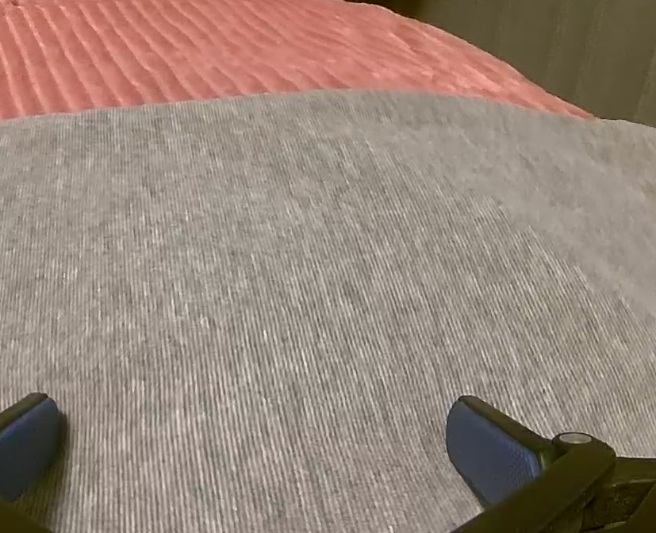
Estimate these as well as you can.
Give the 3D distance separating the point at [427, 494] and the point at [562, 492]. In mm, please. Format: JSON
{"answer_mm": 48}
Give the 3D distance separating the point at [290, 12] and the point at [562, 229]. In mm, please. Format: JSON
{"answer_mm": 273}
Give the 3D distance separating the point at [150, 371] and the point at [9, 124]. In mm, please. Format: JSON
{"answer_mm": 140}
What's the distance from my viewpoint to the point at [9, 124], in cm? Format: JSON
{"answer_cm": 20.8}
